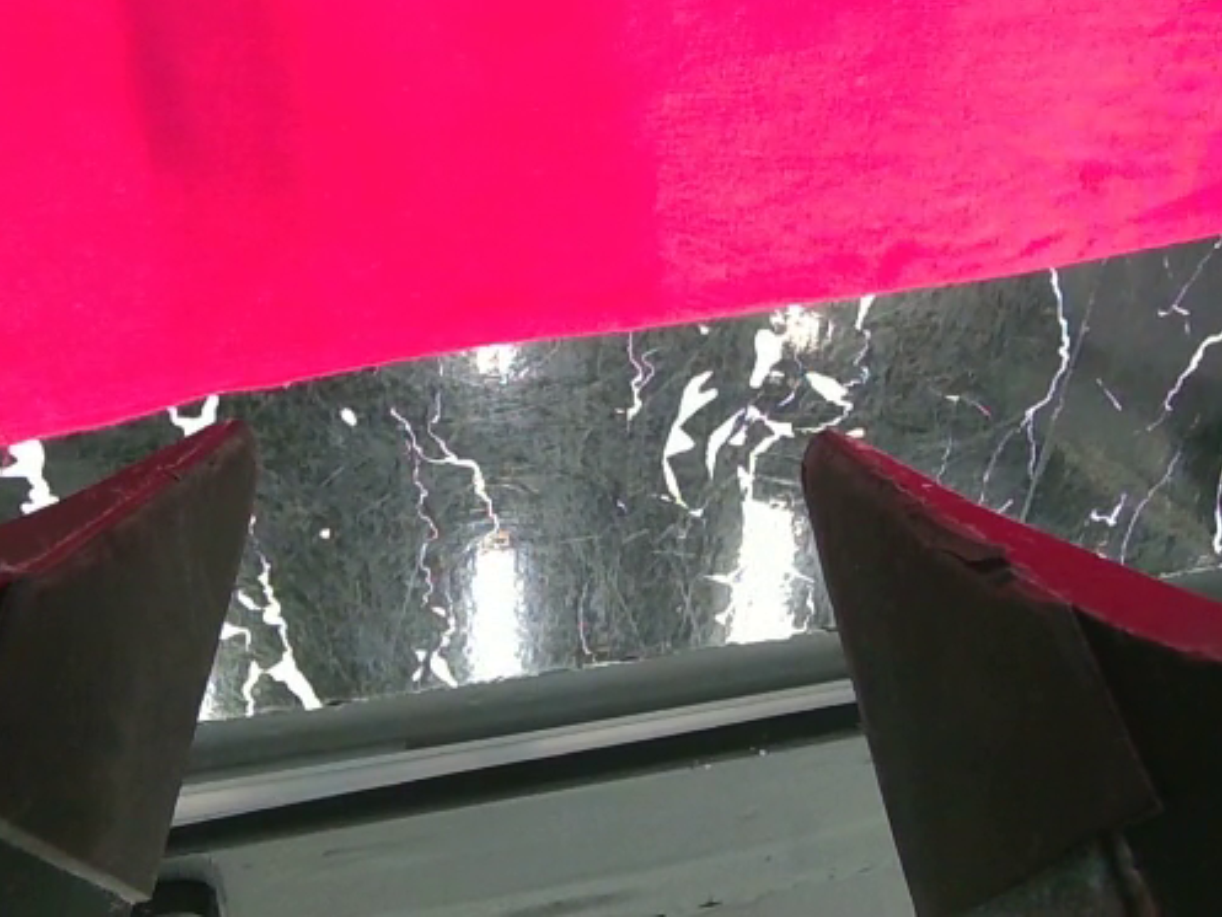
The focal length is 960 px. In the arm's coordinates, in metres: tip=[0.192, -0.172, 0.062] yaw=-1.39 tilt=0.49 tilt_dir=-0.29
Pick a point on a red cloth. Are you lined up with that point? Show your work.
Red cloth: at (190, 67)
Where the gripper would land: (472, 326)
Offset right in the picture ≈ -0.048 m
Offset up in the picture ≈ 0.054 m
Picture right, in the arm's axes = (cos(yaw), sin(yaw)) = (cos(-1.39), sin(-1.39)) = (0.180, -0.984)
Picture up, in the arm's axes = (-sin(yaw), cos(yaw)) = (0.984, 0.180)
Move = offset right · picture right + offset up · picture up = -0.048 · (0.180, -0.984) + 0.054 · (0.984, 0.180) = (0.044, 0.057) m
New position = tip + move = (0.192, -0.172) + (0.044, 0.057) = (0.236, -0.115) m
Length of the move = √(0.044² + 0.057²) = 0.072 m
Lined up (within 0.02 m)? 0.072 ≥ 0.02, so no
